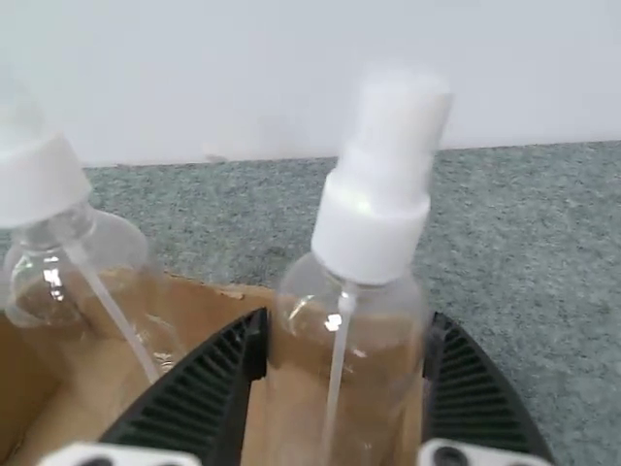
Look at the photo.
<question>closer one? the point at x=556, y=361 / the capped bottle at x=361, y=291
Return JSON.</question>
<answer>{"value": "capped bottle at x=361, y=291"}</answer>
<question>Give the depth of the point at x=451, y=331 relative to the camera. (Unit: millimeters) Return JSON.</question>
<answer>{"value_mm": 113}</answer>
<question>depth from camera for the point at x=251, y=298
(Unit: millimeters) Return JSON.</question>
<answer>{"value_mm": 172}</answer>
